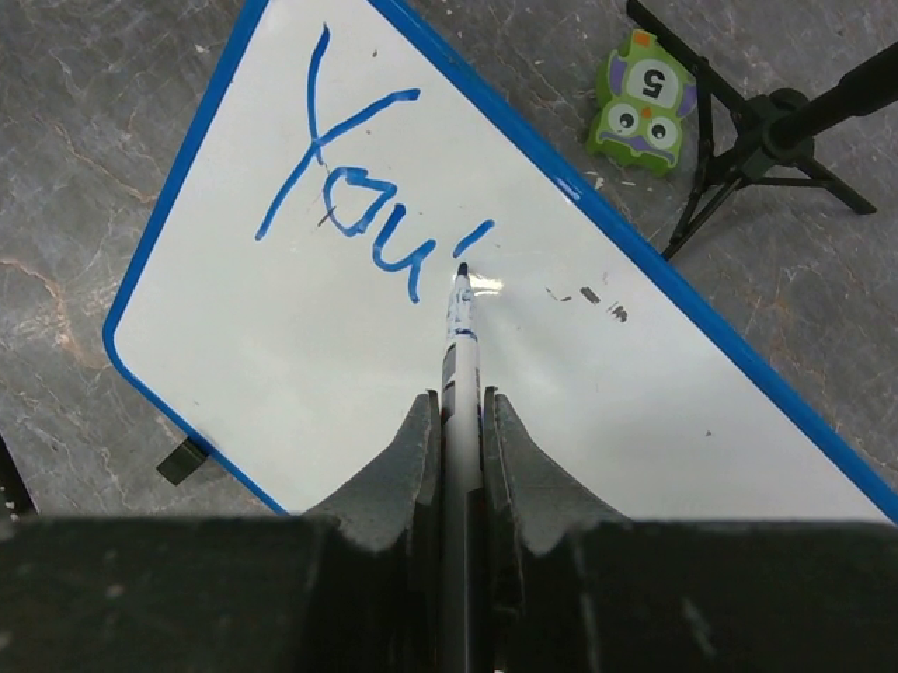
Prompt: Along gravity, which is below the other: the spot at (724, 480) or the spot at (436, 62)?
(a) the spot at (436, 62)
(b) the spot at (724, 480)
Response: b

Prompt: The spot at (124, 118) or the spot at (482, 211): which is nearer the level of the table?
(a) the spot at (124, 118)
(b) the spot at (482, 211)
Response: a

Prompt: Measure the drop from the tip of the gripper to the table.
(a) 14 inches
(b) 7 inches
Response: b

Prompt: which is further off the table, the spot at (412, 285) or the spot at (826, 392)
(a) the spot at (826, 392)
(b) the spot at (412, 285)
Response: b

